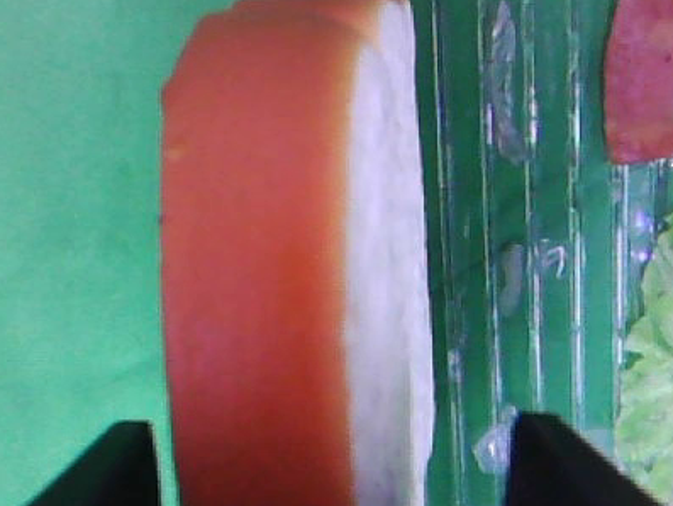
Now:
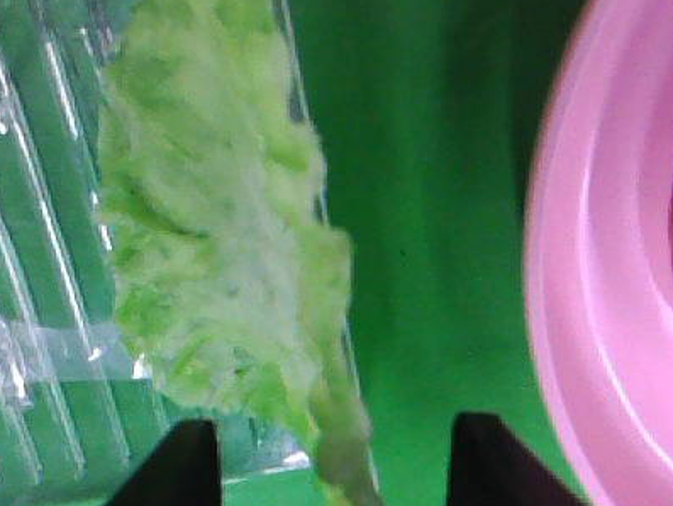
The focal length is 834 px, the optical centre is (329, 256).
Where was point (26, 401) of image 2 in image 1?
hidden
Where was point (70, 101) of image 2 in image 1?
[623, 253]
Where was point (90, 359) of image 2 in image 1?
hidden
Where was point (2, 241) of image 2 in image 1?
[536, 357]
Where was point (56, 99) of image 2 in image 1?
[611, 250]
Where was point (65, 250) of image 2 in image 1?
[584, 368]
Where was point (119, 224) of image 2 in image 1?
[640, 352]
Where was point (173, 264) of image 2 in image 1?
out of view
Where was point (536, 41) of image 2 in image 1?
out of view
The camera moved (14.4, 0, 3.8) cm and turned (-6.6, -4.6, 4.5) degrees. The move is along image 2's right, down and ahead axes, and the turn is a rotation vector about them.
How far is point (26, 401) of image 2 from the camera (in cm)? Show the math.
Match in image 1: hidden, so can't triangulate
Depth ≈ 19.5 cm
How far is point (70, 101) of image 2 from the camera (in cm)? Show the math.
Match in image 1: (623, 253)
Lens distortion: small
With the camera's turn undone = (623, 253) rotated by (6.6, 4.6, -4.5) degrees = (699, 128)
Shift in x = 699 - 70 = 629 px
Pixels from centre = 699 - 329 = 370 px
Depth = (focal length * move right - pixels from centre * move ahead) / shift = (834 * 14.4 - 370 * 3.8) / 629 = (12009.6 - 1406) / 629 = 10603.6 / 629 = 16.9 cm
